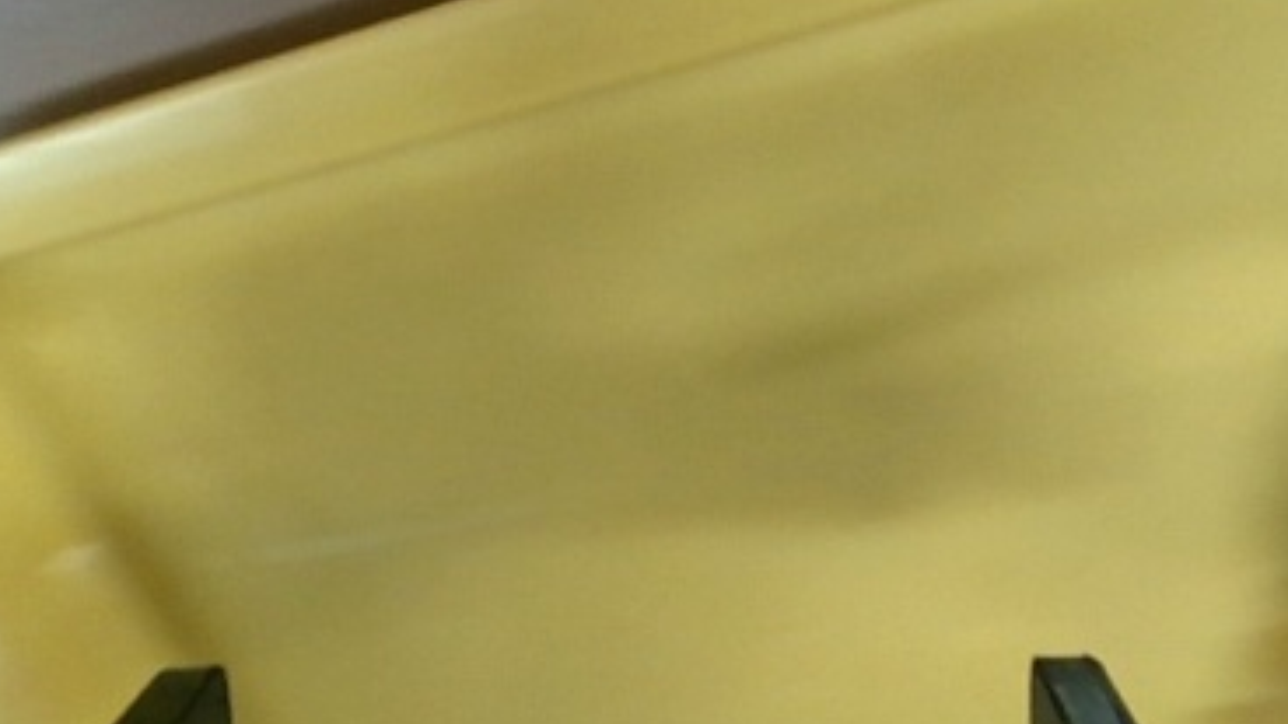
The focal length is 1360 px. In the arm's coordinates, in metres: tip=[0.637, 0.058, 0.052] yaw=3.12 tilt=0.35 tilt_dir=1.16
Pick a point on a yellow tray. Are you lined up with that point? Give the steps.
Yellow tray: at (624, 375)
Where the gripper would land: (696, 424)
Error right in the image ≈ -0.011 m
Error up in the image ≈ 0.009 m
Image right, in the arm's axes = (cos(yaw), sin(yaw)) = (cos(3.12), sin(3.12)) = (-1.000, 0.022)
Image up, in the arm's axes = (-sin(yaw), cos(yaw)) = (-0.022, -1.000)
Move = error right × image right + error up × image up = -0.011 × (-1.000, 0.022) + 0.009 × (-0.022, -1.000) = (0.011, -0.009) m
New position = tip + move = (0.637, 0.058) + (0.011, -0.009) = (0.648, 0.049) m
Distance to move = √(0.011² + (-0.009)²) = 0.014 m
Lined up (within 0.02 m)? 0.014 < 0.02, so yes
